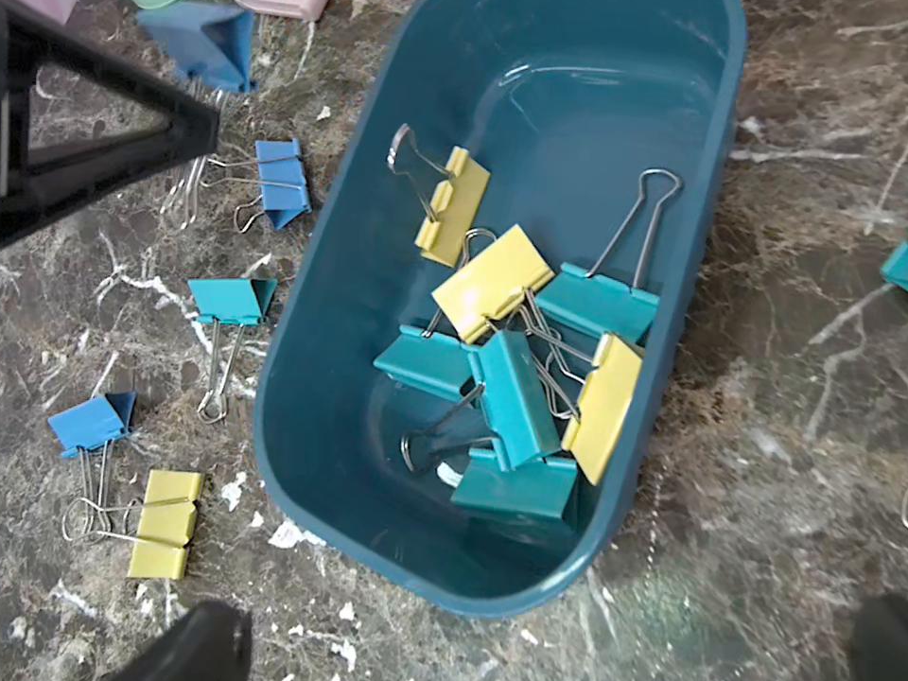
Query: If this photo were rotated 180 degrees, which would then sit nearer the bottom edge, the yellow clip located at (486, 288) or the teal binder clip located at (518, 413)?
Result: the yellow clip
Query: With y growing downward, would a filter keeping objects whose y is greater than the y of the teal binder clip located at (518, 413) keep the yellow clip located at (486, 288)?
Result: no
